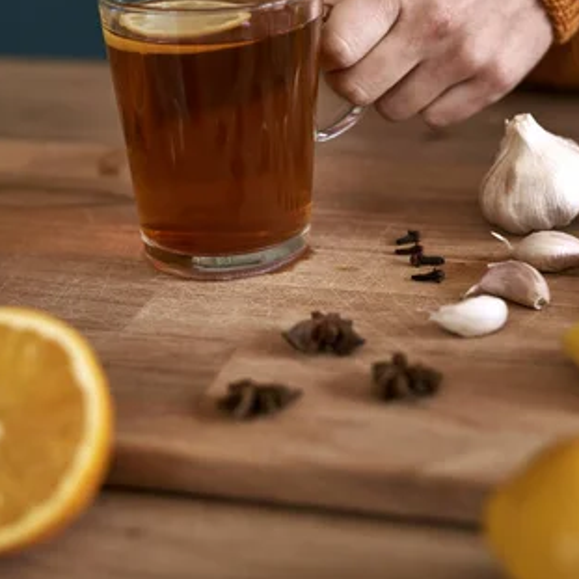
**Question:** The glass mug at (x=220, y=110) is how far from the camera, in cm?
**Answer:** about 80.7 cm

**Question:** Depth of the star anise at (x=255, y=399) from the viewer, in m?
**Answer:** about 0.720 m

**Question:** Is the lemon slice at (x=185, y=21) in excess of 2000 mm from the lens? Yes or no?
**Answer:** no

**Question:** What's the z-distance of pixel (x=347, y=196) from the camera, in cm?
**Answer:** about 90.8 cm

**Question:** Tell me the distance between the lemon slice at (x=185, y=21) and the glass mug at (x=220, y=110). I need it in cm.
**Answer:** about 3.9 cm

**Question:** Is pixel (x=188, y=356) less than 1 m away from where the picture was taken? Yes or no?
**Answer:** yes

